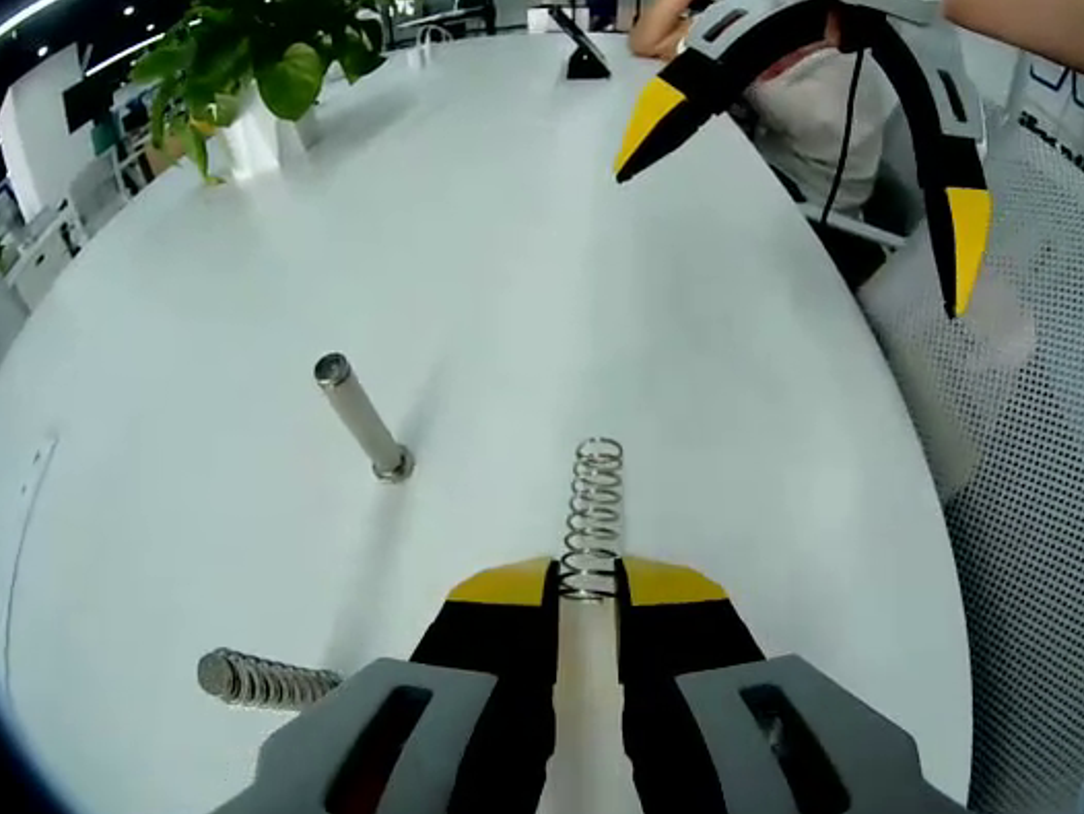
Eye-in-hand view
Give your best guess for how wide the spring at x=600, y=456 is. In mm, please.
19 millimetres
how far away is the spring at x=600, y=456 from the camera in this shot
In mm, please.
157 millimetres
